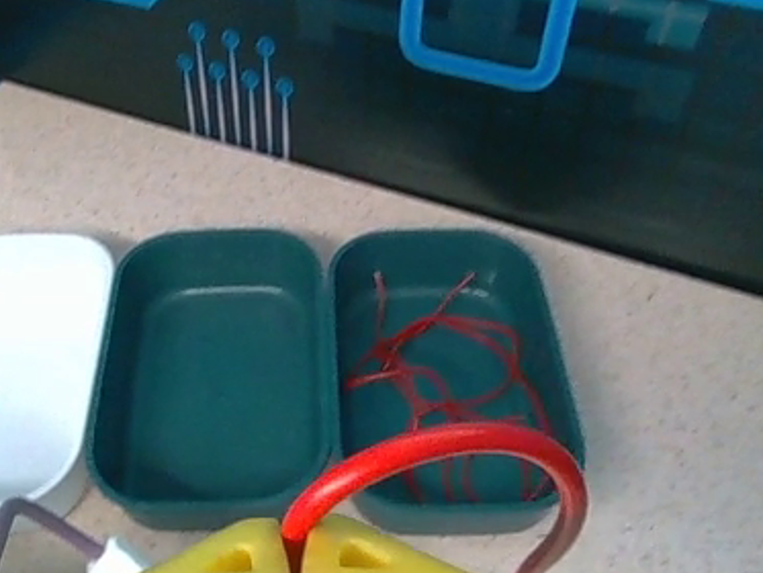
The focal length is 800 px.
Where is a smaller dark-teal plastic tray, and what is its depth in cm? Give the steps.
Pixel: (211, 428)
Edges: (99, 379), (334, 379)
Size in pixels = 334 - 99 = 235 px
Physical size ~ 17.0 cm
Depth = focal length * physical size / size in pixels = 800 * 17.0 / 235 = 57.9 cm
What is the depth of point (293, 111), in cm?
77.7
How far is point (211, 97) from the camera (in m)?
0.812
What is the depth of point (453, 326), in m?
0.662
